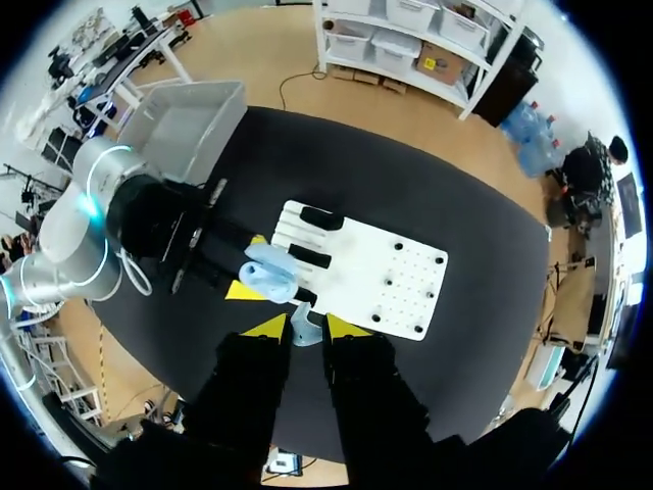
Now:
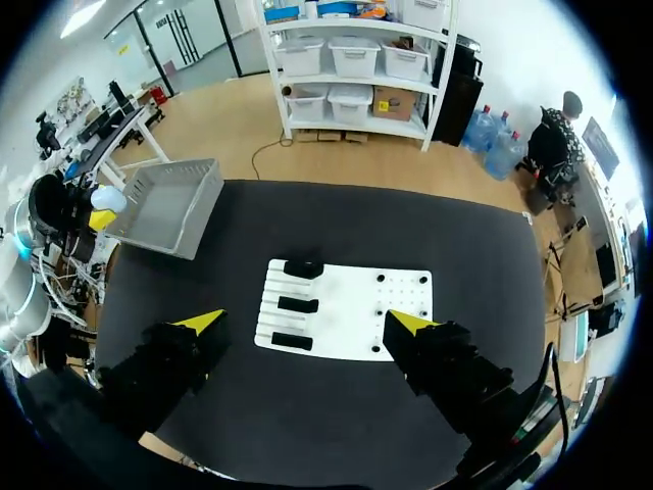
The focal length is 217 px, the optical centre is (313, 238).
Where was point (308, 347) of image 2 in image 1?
[312, 303]
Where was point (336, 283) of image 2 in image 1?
[352, 240]
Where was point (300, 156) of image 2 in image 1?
[332, 92]
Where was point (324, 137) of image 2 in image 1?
[361, 78]
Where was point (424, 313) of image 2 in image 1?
[431, 295]
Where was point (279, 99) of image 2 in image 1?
[318, 32]
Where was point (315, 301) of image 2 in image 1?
[328, 257]
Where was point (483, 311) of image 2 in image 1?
[483, 309]
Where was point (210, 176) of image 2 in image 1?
[233, 100]
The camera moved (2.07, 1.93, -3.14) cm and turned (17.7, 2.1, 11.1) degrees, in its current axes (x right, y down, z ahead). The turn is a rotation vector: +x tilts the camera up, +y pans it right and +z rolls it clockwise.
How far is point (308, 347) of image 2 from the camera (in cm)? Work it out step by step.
Match in image 1: (312, 303)
Lens distortion: too large to triangulate
Depth ≈ 28.6 cm
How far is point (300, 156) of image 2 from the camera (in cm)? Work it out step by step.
Match in image 1: (332, 92)
Lens distortion: too large to triangulate
Depth ≈ 157.6 cm
